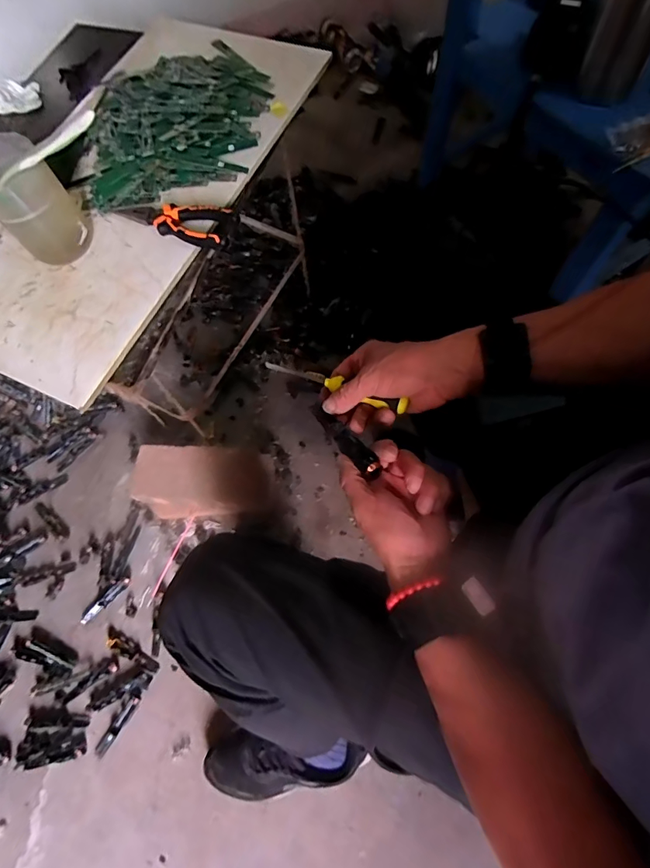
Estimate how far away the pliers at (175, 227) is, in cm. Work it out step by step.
Edges: (112, 211), (235, 220)
Actual size across the view ≈ 14.5 cm
Size in the image = sqrt((235 - 112)^2 + (220 - 211)^2) = 123 px
Focal length ≈ 450 px
Depth = focal length * actual size / size in the image = 450 * 14.5 / 123 = 53.0 cm
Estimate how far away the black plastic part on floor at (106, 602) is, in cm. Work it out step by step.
Edges: (80, 622), (127, 577)
Actual size across the view ≈ 11.9 cm
Size in the image = sqrt((127 - 80)^2 + (622 - 577)^2) = 65 px
Depth = focal length * actual size / size in the image = 450 * 11.9 / 65 = 82.4 cm
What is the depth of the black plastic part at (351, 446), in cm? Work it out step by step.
Edges: (314, 405), (378, 476)
Actual size across the view ≈ 8.9 cm
Size in the image = sqrt((378 - 314)^2 + (476 - 405)^2) = 96 px
Depth = focal length * actual size / size in the image = 450 * 8.9 / 96 = 41.7 cm
